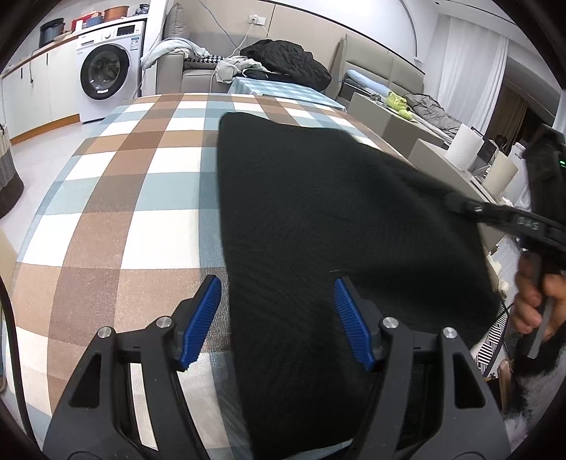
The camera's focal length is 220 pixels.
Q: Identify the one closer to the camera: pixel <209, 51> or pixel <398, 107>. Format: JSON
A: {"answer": "pixel <398, 107>"}
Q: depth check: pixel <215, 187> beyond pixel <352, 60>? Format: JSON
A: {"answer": false}
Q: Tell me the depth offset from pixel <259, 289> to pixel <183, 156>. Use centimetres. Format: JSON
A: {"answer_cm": 12.7}
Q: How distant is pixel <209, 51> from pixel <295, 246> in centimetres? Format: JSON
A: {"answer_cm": 236.8}
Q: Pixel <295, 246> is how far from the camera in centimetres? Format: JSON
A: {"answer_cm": 18.0}
